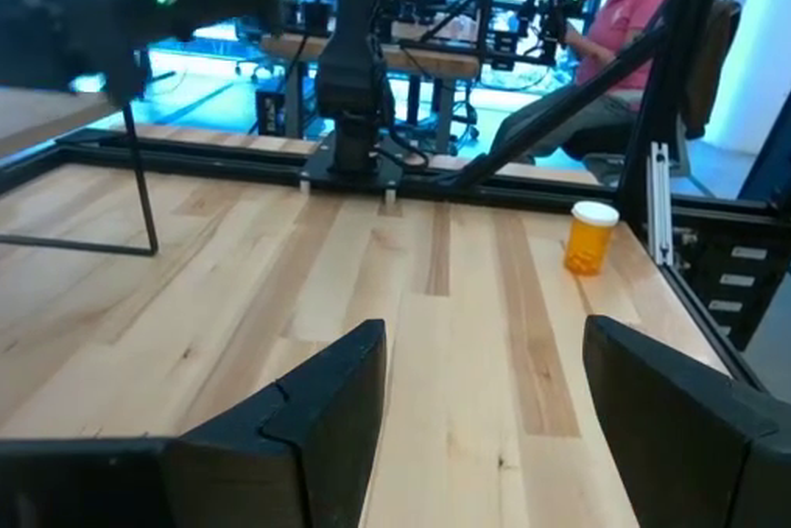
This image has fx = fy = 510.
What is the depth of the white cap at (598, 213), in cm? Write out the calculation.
Physical size ≈ 4.5 cm
Edges: (574, 209), (618, 218)
Size in pixels = √((618 - 574)² + (218 - 209)²) = 45 px
Distance from the camera = focal length · physical size / size in pixels = 510 · 4.5 / 45 = 51.0 cm
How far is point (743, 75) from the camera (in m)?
3.51
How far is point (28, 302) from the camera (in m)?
0.39
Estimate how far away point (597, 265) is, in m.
0.53
